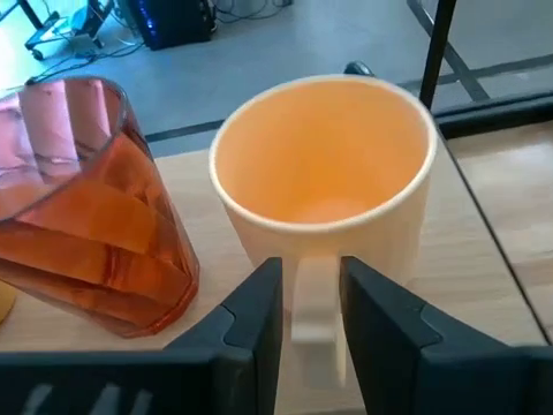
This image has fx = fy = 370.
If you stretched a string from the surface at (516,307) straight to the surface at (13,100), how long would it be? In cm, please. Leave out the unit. 25.9
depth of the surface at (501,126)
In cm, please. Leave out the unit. 32.1
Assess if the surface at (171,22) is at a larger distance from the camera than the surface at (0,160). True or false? True.
